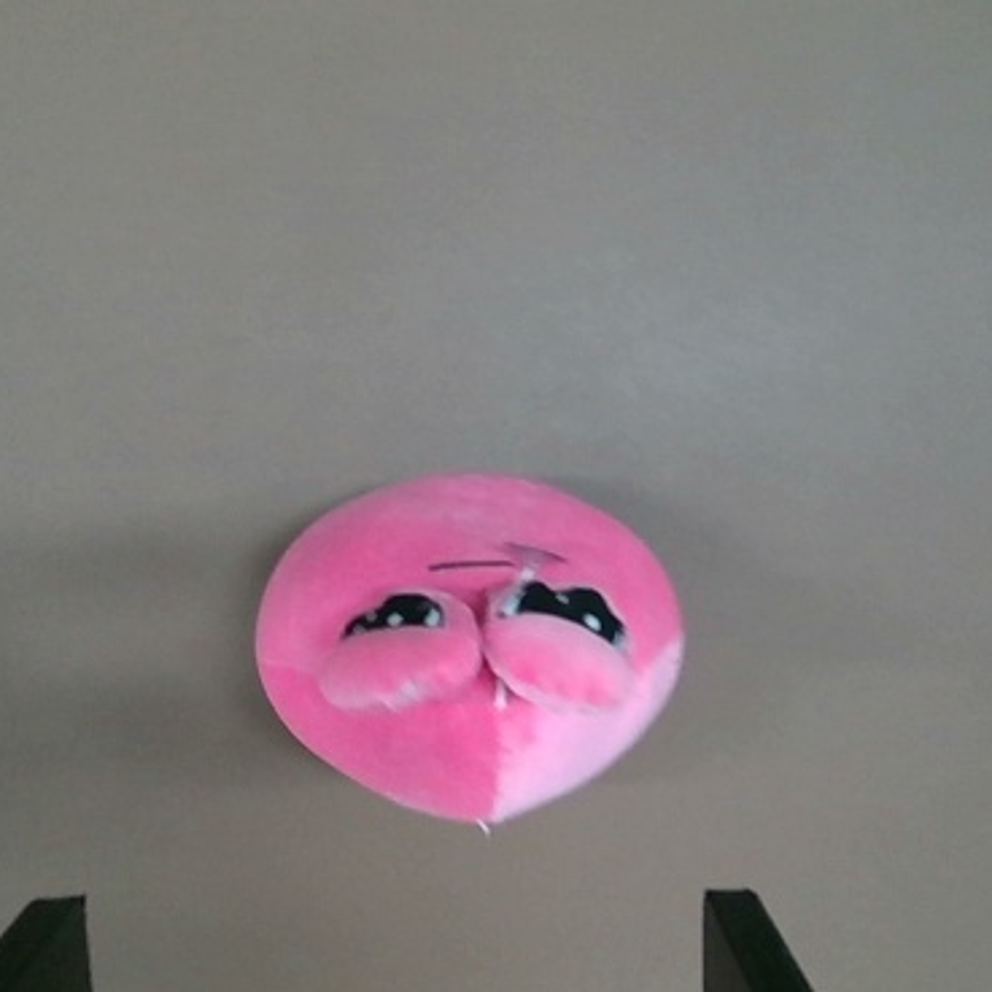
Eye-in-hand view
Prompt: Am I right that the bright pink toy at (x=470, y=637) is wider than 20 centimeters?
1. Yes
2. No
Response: 2. No

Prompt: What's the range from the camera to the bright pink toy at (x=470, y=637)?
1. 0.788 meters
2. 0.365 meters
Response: 2. 0.365 meters

